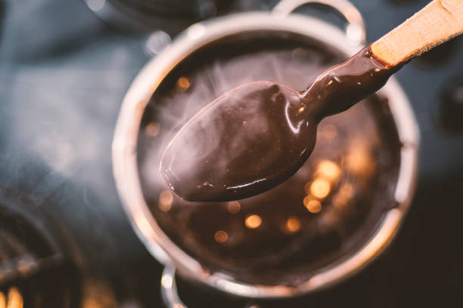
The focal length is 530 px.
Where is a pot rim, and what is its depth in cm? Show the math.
Location: (153, 82)
Edges: (119, 118), (411, 193)
Span in the image = √((411 - 119)² + (193 - 118)²) = 301 px
Real span ≈ 18.5 cm
Depth = focal length × real span / span in the image = 530 × 18.5 / 301 = 32.6 cm
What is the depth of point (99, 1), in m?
0.35
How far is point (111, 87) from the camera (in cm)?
35.4
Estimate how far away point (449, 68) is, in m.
0.37
